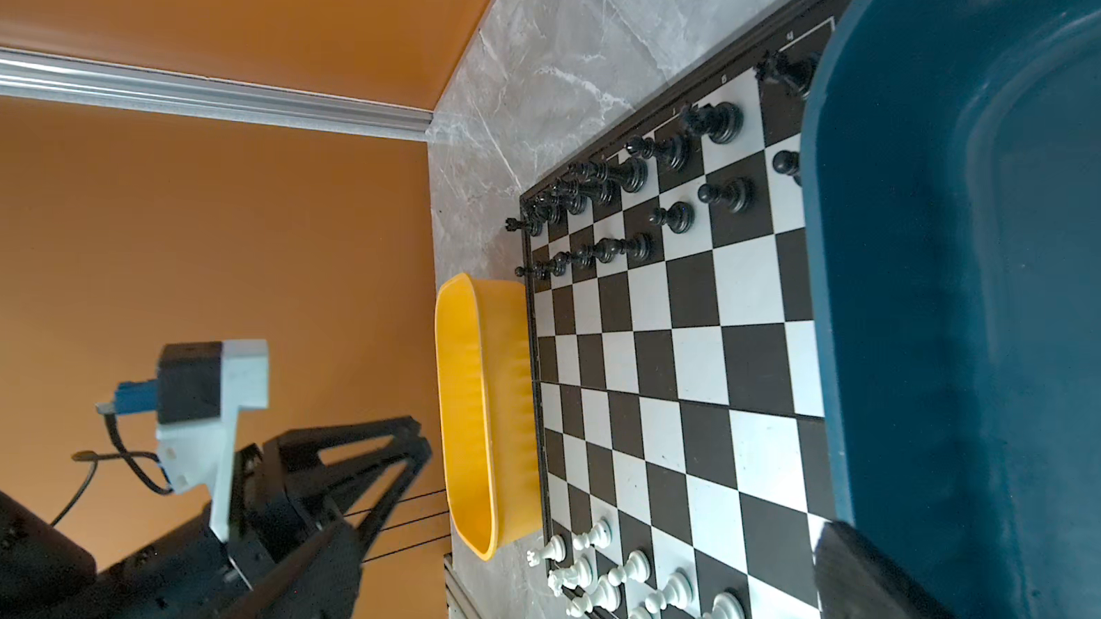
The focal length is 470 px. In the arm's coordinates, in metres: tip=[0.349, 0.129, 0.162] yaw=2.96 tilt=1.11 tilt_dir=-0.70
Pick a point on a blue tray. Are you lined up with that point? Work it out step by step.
Blue tray: at (1038, 115)
Spot straight below the gripper: (821, 463)
Offset right in the picture ≈ 0.030 m
Offset up in the picture ≈ 0.095 m
Picture right, in the arm's axes = (cos(yaw), sin(yaw)) = (cos(2.96), sin(2.96)) = (-0.984, 0.181)
Picture up, in the arm's axes = (-sin(yaw), cos(yaw)) = (-0.181, -0.984)
Move = offset right × picture right + offset up × picture up = 0.030 × (-0.984, 0.181) + 0.095 × (-0.181, -0.984) = (-0.047, -0.088) m
New position = tip + move = (0.349, 0.129) + (-0.047, -0.088) = (0.302, 0.041) m
Distance to move = √((-0.047)² + (-0.088)²) = 0.100 m
Lined up (within 0.02 m)? 0.100 ≥ 0.02, so no
